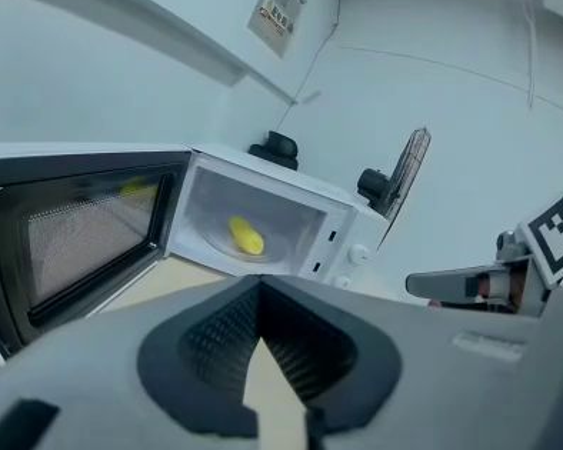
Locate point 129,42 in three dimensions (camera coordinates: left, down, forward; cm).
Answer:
(69.6, -81.1, 60.7)

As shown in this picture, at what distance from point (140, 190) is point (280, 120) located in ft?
5.51

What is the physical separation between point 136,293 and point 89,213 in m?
0.20

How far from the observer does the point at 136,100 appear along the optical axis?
81.1 centimetres

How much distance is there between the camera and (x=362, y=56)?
4.613 feet

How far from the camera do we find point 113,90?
0.69m

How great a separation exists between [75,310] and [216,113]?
4.489 ft

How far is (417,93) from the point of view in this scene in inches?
50.59

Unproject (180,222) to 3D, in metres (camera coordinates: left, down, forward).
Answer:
(0.209, 0.000, 0.425)

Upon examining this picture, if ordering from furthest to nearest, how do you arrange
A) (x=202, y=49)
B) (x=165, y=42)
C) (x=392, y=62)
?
1. (x=392, y=62)
2. (x=202, y=49)
3. (x=165, y=42)

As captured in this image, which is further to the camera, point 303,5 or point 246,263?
point 303,5

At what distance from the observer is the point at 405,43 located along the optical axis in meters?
1.22

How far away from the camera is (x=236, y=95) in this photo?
122.6 centimetres

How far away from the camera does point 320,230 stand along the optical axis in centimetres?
46.0

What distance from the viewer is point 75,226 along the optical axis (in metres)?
0.18

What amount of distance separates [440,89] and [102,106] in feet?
7.02

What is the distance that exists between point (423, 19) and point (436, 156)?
1.15 m

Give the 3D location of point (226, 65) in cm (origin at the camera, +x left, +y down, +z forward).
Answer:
(33.7, -100.9, 109.2)

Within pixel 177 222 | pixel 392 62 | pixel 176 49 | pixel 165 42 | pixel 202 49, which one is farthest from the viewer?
pixel 392 62

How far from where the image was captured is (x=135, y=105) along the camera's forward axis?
818 mm

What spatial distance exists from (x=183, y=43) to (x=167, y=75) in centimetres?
20.0

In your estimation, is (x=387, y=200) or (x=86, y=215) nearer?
(x=86, y=215)

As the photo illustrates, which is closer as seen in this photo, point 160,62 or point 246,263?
point 246,263
